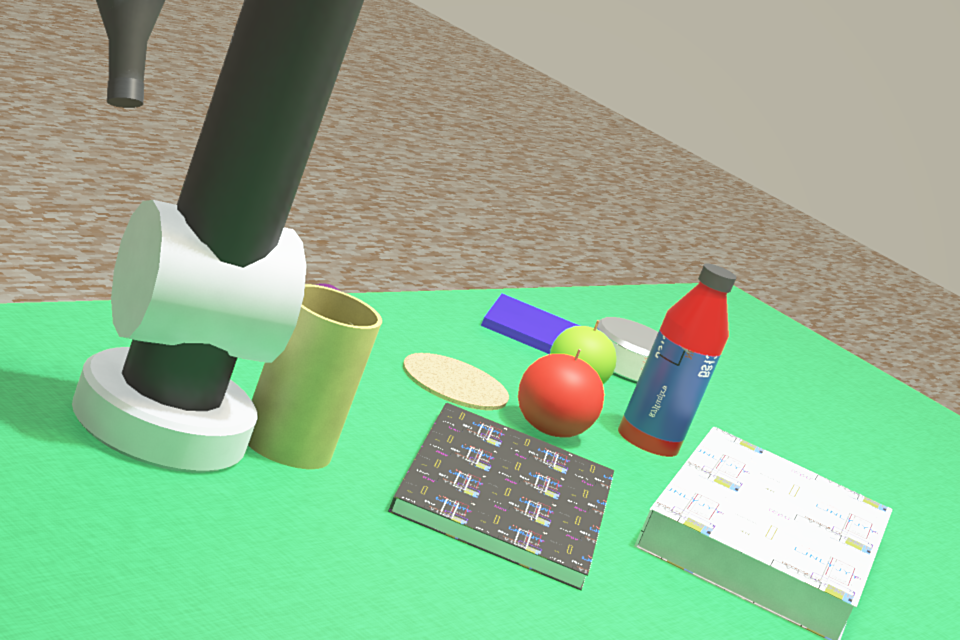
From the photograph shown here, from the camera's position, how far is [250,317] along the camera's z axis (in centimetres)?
127.7

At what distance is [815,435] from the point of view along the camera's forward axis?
186.1 cm

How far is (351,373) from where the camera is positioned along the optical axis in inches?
53.27

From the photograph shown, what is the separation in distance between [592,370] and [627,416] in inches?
3.43

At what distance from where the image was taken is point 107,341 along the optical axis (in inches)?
57.30

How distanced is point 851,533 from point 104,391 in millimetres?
621

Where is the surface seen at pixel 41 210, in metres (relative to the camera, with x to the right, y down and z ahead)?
(-0.879, -0.219, 3.841)

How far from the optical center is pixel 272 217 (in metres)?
1.267

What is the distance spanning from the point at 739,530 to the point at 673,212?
4.376 m

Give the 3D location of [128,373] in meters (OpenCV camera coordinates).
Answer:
(-0.240, 0.037, 1.308)

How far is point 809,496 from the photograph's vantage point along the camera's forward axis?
1590 millimetres

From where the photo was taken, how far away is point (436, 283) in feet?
14.170

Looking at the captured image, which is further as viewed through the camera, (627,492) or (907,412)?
(907,412)

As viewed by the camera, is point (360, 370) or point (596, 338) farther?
point (596, 338)

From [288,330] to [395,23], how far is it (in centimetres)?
581.1

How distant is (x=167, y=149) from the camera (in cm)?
453.3

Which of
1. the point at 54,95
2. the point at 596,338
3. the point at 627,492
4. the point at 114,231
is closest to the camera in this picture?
the point at 627,492
